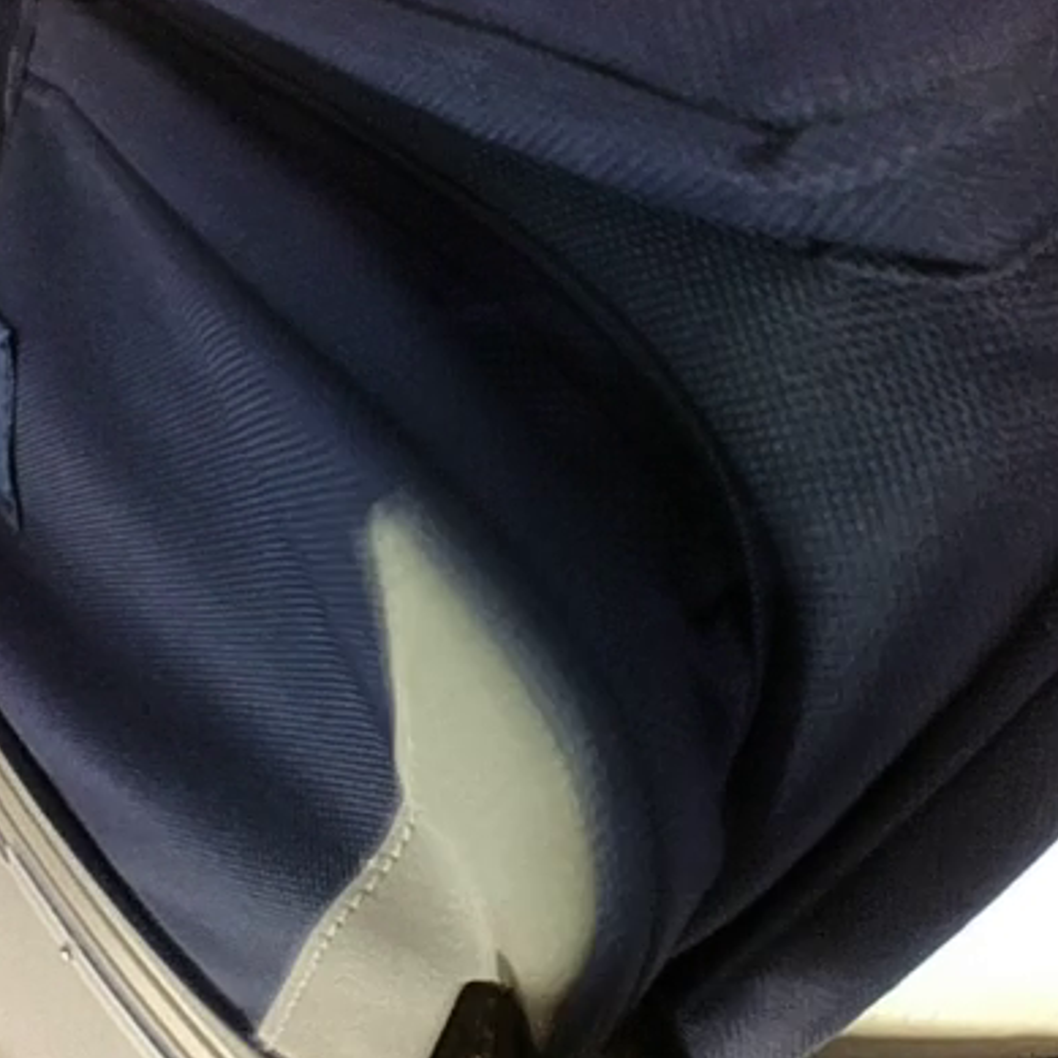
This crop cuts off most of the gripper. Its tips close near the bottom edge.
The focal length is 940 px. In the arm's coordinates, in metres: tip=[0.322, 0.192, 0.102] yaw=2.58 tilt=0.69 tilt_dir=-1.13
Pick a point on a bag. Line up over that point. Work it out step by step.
Bag: pixel (542, 433)
Going straight down, the gripper lands at: (596, 1012)
Gap right in the image ≈ -0.005 m
Gap up in the image ≈ 0.062 m
Image right, in the arm's axes = (cos(yaw), sin(yaw)) = (cos(2.58), sin(2.58)) = (-0.846, 0.533)
Image up, in the arm's axes = (-sin(yaw), cos(yaw)) = (-0.533, -0.846)
Move = gap right × image right + gap up × image up = -0.005 × (-0.846, 0.533) + 0.062 × (-0.533, -0.846) = (-0.029, -0.055) m
New position = tip + move = (0.322, 0.192) + (-0.029, -0.055) = (0.293, 0.137) m
Length of the move = √((-0.029)² + (-0.055)²) = 0.062 m
Lined up before the move (within 0.02 m)? 0.062 ≥ 0.02, so no
